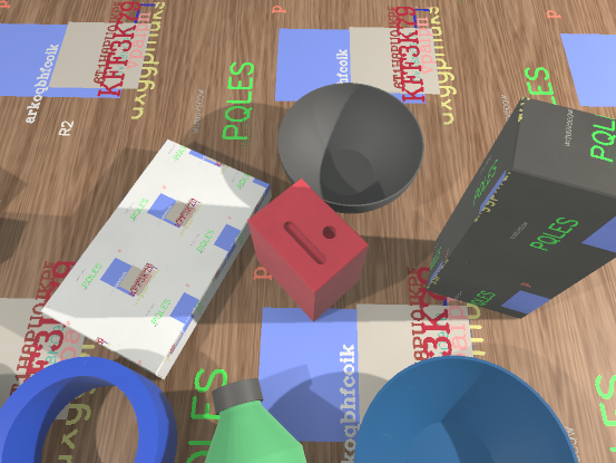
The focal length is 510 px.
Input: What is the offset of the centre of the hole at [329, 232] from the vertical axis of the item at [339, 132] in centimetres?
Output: 8.8
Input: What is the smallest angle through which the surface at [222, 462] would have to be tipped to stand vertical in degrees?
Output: 48
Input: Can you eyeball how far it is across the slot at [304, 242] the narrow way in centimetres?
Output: 0.7
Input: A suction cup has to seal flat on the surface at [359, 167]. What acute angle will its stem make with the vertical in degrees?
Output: 0
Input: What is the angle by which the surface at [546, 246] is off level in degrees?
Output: 90
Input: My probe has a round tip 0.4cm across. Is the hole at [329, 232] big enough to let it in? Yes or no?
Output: yes
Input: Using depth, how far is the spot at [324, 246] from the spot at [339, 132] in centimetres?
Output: 14.5
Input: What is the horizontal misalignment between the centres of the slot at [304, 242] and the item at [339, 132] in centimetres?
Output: 9.9
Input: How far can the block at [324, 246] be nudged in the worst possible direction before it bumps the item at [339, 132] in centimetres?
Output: 0.4
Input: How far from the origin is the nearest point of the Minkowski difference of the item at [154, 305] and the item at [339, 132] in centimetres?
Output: 1.6
